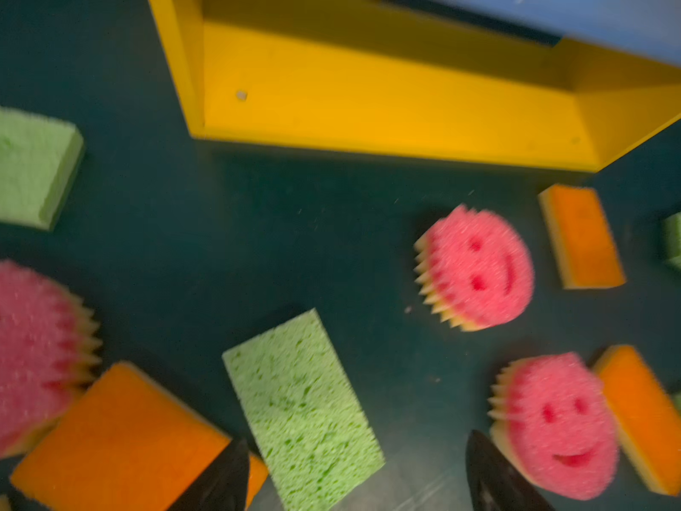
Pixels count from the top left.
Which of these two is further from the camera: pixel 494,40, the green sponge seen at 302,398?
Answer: Probably pixel 494,40.
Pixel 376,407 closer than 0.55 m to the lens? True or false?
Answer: true
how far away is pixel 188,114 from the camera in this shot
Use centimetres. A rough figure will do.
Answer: Approximately 24 cm.
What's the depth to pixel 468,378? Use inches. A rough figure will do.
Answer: Looks like 10 in.
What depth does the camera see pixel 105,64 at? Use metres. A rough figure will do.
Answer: Maybe 0.27 m.
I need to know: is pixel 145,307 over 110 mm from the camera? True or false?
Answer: true
